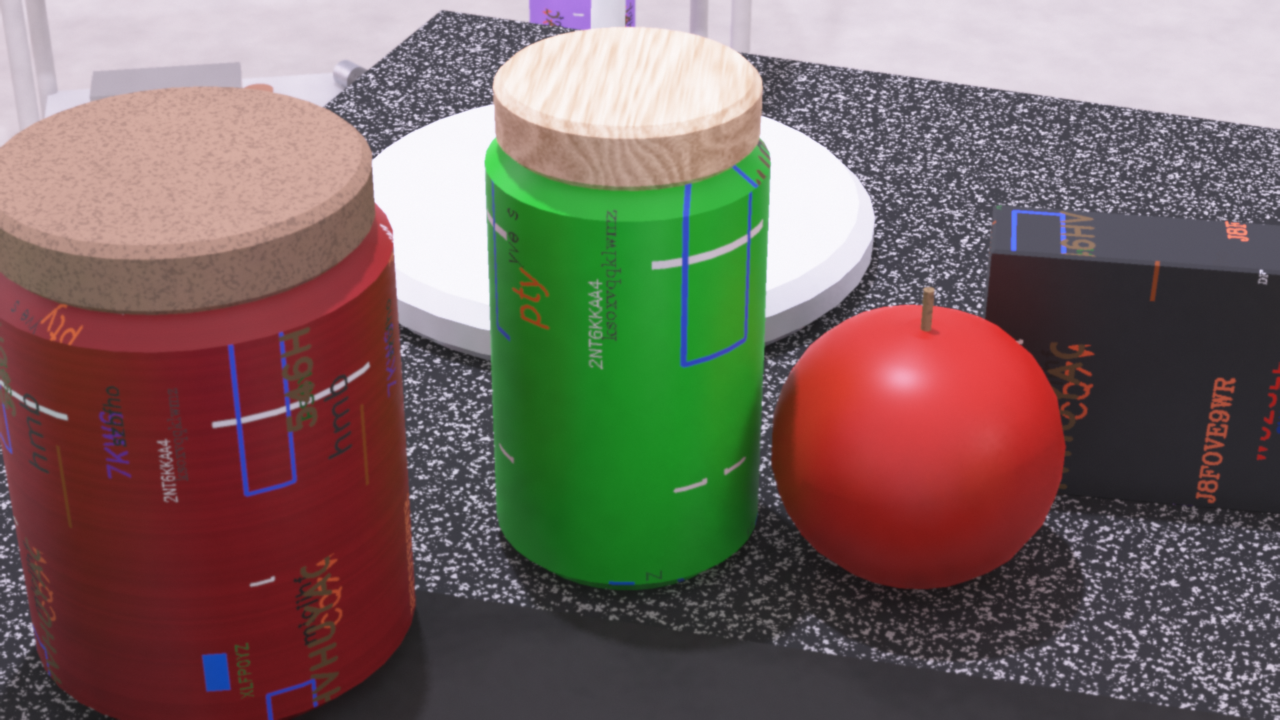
### From the camera, how far is the spot at (708, 219)? [inches] Tell me briefly.
Looking through the camera, the spot at (708, 219) is about 18.1 in away.

### depth from camera for the spot at (187, 355)
[inches] Tell me briefly.
The z-distance from the camera to the spot at (187, 355) is 16.0 in.

### So how far away from us is the jar at (203, 403) in this picture? [inches] Tell me briefly.
From the lens, the jar at (203, 403) is about 16.3 in away.

